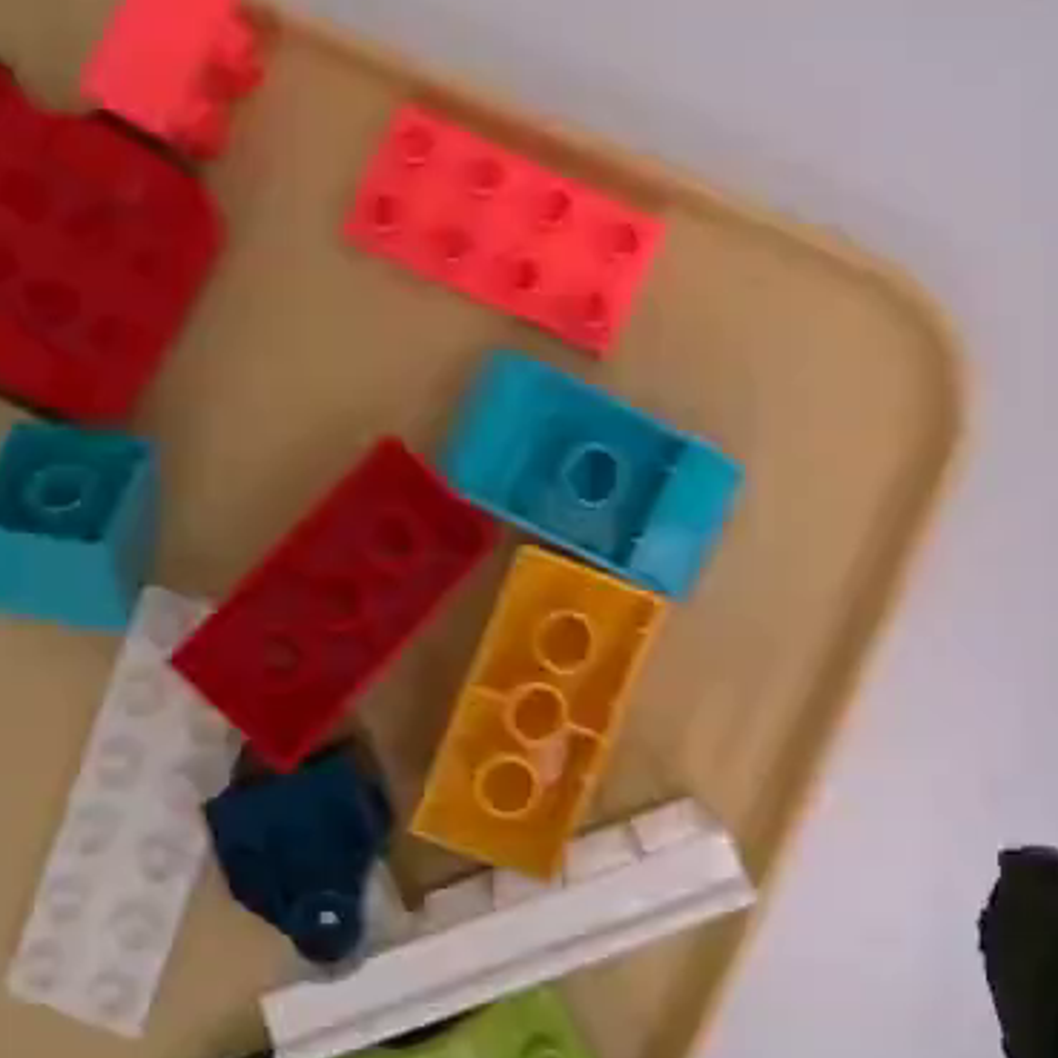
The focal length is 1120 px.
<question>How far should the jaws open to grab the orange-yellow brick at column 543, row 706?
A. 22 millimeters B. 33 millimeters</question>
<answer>B.</answer>
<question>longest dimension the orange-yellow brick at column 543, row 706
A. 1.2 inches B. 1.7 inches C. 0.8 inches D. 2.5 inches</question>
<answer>D.</answer>
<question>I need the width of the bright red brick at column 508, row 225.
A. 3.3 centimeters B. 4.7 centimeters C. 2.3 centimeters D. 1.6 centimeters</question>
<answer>A.</answer>
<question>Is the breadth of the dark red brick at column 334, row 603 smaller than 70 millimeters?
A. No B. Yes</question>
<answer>B.</answer>
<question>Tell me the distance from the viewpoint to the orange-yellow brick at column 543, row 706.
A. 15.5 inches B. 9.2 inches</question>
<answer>B.</answer>
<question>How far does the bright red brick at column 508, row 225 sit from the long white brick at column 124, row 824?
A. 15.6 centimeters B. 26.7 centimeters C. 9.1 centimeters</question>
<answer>A.</answer>
